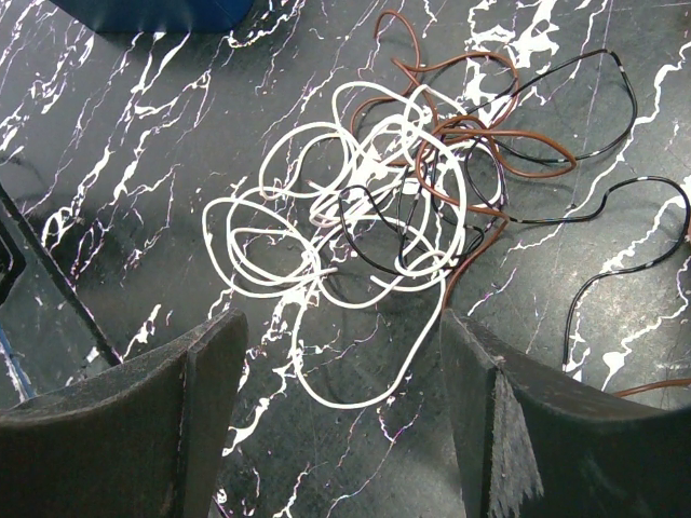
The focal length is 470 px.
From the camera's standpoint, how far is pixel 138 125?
0.339 meters

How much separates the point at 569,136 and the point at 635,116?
26mm

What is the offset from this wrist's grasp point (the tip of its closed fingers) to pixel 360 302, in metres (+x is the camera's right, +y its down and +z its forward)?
(0.009, 0.002, 0.078)

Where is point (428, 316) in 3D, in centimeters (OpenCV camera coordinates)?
(3.7, 2.6, 21.1)

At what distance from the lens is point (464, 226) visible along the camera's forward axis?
21.0 centimetres

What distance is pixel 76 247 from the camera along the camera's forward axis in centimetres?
34.1

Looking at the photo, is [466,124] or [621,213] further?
[466,124]

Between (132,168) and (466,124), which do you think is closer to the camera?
(466,124)

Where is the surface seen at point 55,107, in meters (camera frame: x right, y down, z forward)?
(-0.240, -0.125, 0.395)

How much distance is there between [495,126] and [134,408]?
0.634ft

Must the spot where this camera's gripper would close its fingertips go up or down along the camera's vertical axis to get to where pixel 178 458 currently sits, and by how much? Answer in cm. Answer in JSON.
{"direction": "down", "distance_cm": 2.1}

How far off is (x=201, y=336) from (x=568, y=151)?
0.516 ft

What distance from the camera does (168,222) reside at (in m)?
0.302

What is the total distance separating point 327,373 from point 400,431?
0.045 m

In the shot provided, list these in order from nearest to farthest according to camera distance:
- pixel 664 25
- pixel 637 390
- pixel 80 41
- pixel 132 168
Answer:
1. pixel 637 390
2. pixel 664 25
3. pixel 132 168
4. pixel 80 41

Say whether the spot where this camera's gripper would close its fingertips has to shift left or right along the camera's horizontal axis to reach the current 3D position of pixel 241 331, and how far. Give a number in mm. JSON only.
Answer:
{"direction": "left", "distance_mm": 30}

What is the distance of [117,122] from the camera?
0.351 m

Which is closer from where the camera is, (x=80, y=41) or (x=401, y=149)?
(x=401, y=149)

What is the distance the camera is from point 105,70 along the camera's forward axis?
14.73 inches

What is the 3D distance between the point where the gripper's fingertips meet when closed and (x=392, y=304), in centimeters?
7.5

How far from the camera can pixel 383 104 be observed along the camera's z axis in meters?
0.247

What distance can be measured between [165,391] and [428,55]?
8.41 inches

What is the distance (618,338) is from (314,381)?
5.33 inches

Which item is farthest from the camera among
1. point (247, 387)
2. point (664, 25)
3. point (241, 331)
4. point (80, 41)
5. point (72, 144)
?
point (80, 41)

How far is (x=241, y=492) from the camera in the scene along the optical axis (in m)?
0.235

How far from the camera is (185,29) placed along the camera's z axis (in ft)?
1.100

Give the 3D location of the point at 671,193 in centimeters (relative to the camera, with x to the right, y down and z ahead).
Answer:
(12.7, -2.5, 17.6)
